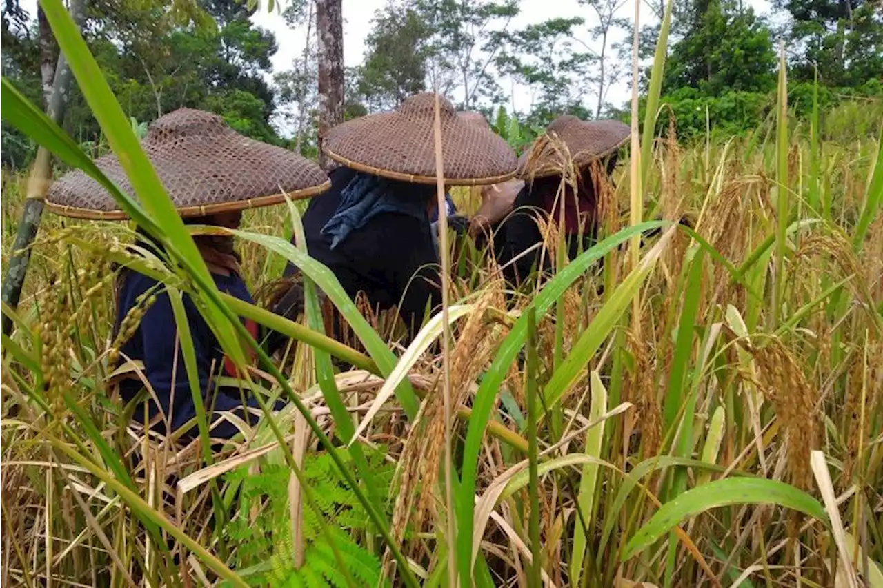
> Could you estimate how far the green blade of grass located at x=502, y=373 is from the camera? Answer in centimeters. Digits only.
111.9
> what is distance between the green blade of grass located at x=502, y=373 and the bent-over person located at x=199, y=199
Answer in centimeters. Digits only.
91.3
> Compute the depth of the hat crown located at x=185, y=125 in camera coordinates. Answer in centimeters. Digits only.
200.7
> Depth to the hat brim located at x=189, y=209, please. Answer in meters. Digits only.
1.825
